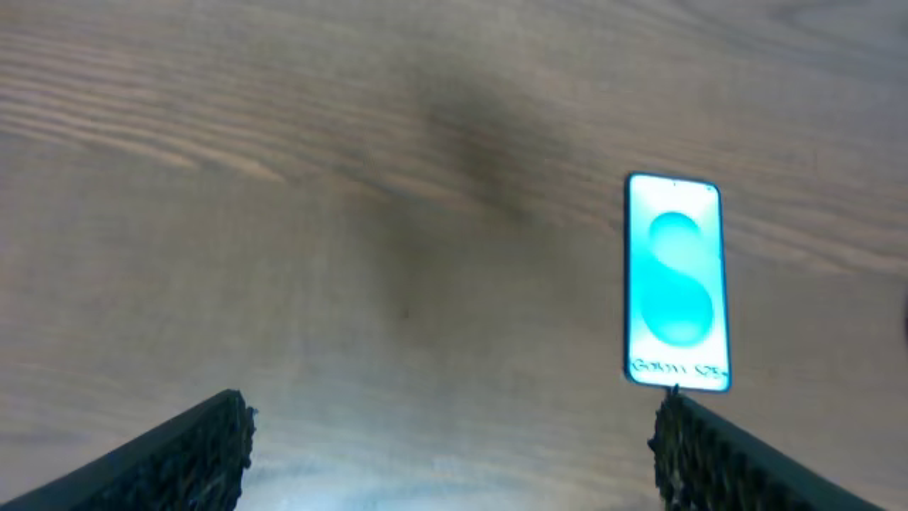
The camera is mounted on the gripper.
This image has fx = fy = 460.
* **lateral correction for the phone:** Right
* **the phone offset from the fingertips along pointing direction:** 21.1 centimeters
